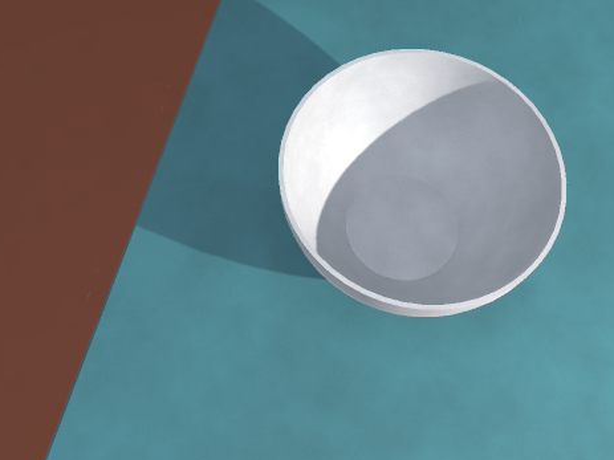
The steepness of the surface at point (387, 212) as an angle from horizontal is 0 degrees.
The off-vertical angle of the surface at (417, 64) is 7 degrees.
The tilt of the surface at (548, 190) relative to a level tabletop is 79 degrees.
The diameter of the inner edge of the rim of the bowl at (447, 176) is 14.2 cm.
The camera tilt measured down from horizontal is 67 degrees.
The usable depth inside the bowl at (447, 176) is 7.2 cm.
